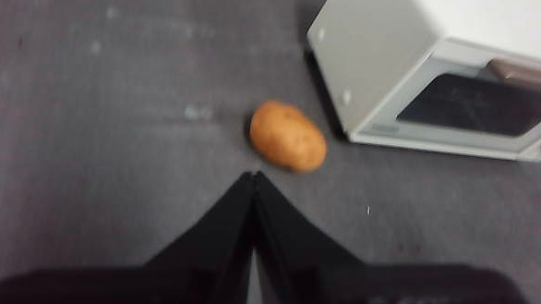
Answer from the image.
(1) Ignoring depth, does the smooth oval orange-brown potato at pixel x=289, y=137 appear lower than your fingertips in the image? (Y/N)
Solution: N.
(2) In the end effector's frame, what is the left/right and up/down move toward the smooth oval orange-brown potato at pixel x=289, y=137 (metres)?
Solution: right: 0.039; down: 0.124
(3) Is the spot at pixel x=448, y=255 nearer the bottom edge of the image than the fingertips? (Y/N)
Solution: Y.
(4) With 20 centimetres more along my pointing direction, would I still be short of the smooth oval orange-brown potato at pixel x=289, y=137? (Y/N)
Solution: Y.
